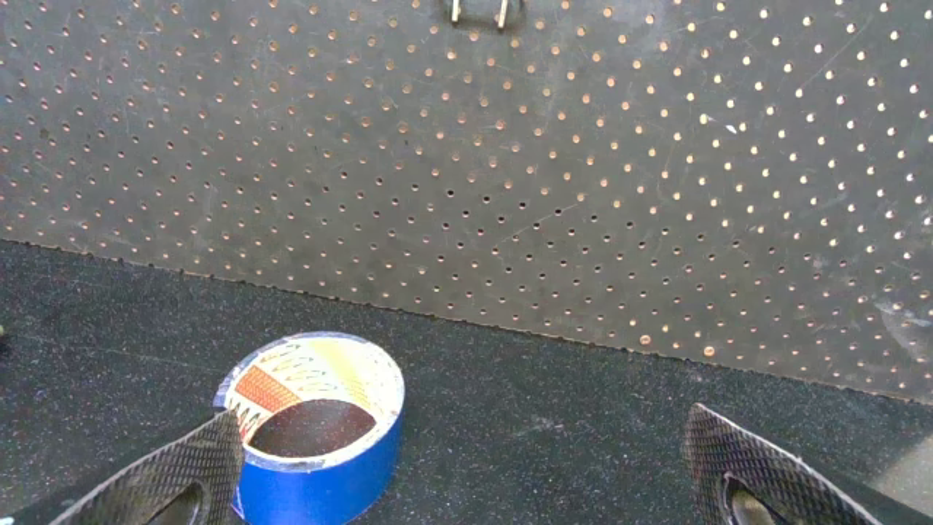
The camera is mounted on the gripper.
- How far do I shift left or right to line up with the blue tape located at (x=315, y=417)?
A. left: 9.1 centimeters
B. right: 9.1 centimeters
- A
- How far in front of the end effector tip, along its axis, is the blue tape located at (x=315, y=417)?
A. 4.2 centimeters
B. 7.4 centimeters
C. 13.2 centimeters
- C
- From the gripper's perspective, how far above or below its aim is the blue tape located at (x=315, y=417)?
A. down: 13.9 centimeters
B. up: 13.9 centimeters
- A
